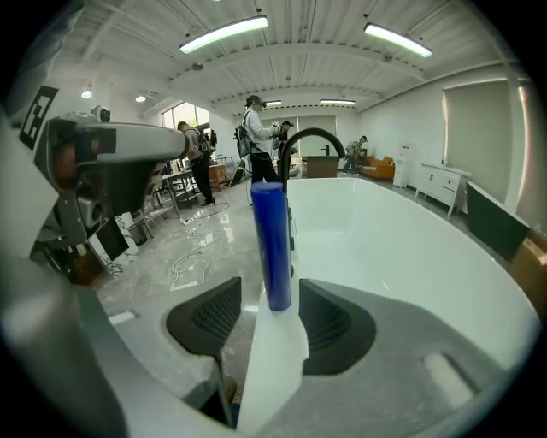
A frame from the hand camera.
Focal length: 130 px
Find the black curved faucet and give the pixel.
(x=285, y=162)
